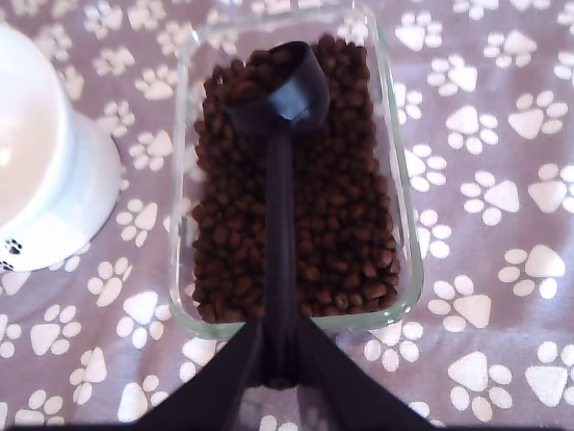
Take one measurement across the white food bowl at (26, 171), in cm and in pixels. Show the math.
Actual size ≈ 14.1 cm
Edges: (26, 37), (26, 270)
Apparent size = 270 − 37 = 233 px
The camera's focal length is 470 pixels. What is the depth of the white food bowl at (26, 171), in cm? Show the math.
Distance from the camera = focal length × actual size ÷ apparent size = 470 × 14.1 ÷ 233 = 28.4 cm
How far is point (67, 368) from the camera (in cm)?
28.0
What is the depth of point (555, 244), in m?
0.258
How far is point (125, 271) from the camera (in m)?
0.298
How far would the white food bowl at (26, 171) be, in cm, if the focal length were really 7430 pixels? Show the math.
Distance from the camera = focal length × actual size ÷ apparent size = 7430 × 14.1 ÷ 233 = 449.6 cm
